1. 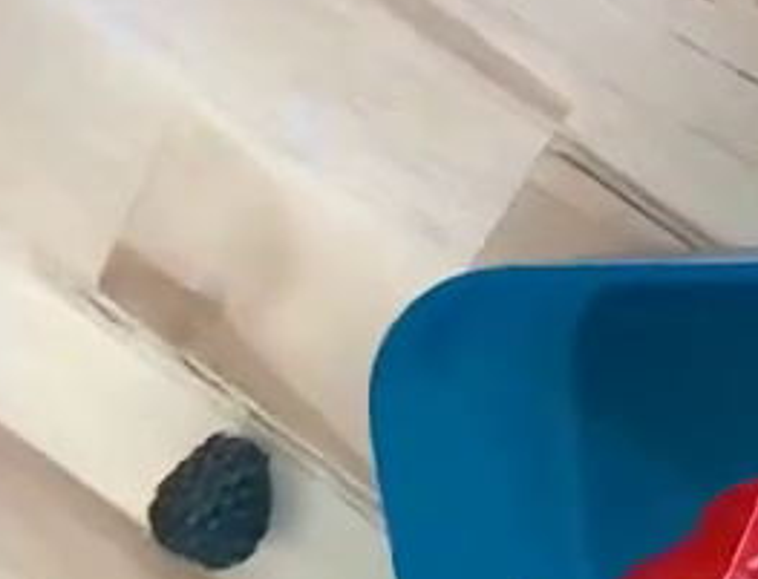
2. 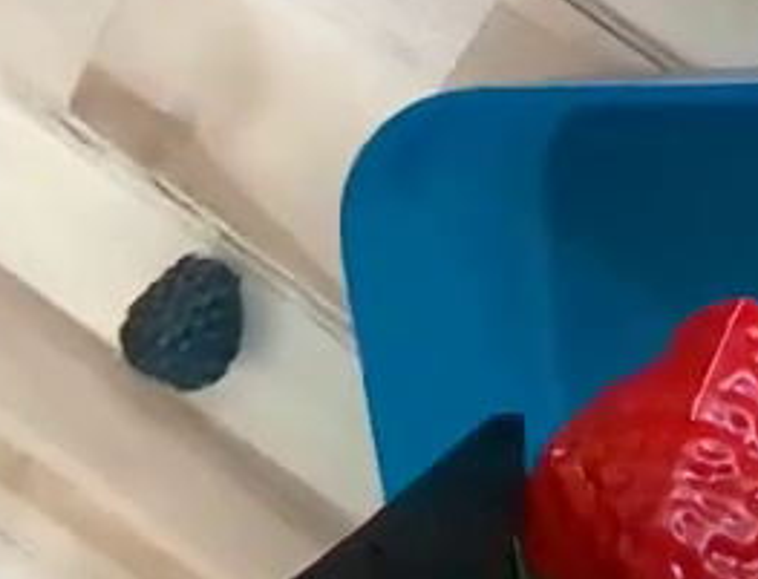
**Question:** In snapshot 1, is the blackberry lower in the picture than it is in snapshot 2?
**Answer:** yes

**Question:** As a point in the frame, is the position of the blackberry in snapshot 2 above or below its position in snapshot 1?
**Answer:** above

